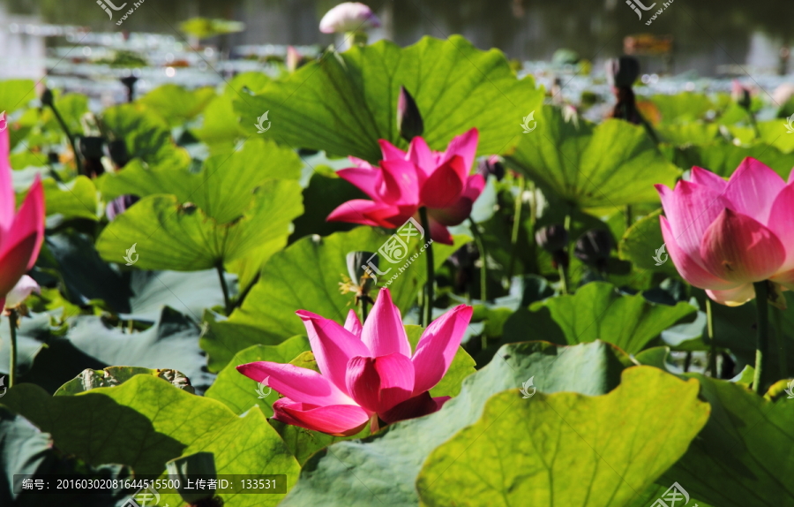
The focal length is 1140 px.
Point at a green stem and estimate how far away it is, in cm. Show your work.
Pixel: (429, 270)
Endpoints: (425, 208), (429, 324)
Apparent size = √((429 - 425)² + (324 - 208)²) = 116 px
Physical size ≈ 14.5 cm
Distance from the camera = focal length × physical size / apparent size = 1140 × 14.5 / 116 = 142.5 cm
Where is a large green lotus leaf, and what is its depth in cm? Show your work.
Pixel: (372, 94)
Endpoints: (235, 107), (539, 91)
Apparent size = √((539 - 235)² + (107 - 91)²) = 304 px
Physical size ≈ 45.5 cm
Distance from the camera = focal length × physical size / apparent size = 1140 × 45.5 / 304 = 170.6 cm
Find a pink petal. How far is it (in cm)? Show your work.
Pixel: (296, 382)
Endpoints: (238, 366), (355, 402)
Apparent size = √((355 - 238)² + (402 - 366)²) = 122 px
Physical size ≈ 11.3 cm
Distance from the camera = focal length × physical size / apparent size = 1140 × 11.3 / 122 = 105.6 cm
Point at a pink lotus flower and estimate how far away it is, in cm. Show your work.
Pixel: (363, 370)
Endpoints: (273, 404), (460, 342)
Apparent size = √((460 - 273)² + (404 - 342)²) = 197 px
Physical size ≈ 18.1 cm
Distance from the camera = focal length × physical size / apparent size = 1140 × 18.1 / 197 = 104.7 cm
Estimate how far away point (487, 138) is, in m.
1.737
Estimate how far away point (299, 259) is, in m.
1.497
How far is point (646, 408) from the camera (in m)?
0.935
